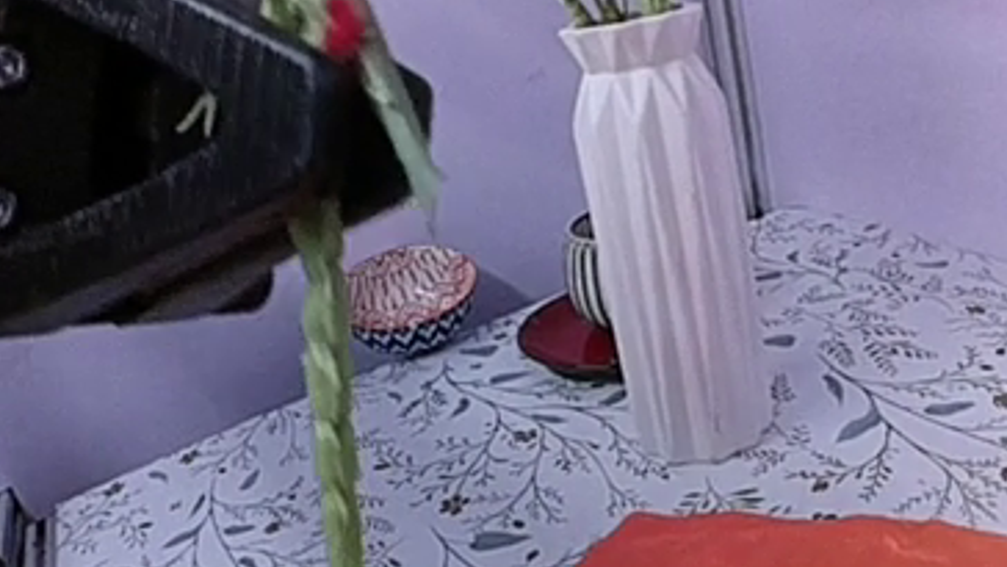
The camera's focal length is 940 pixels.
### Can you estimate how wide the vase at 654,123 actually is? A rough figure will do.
3 inches

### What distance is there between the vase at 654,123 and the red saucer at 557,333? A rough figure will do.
10 inches

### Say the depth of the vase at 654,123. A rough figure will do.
17 inches

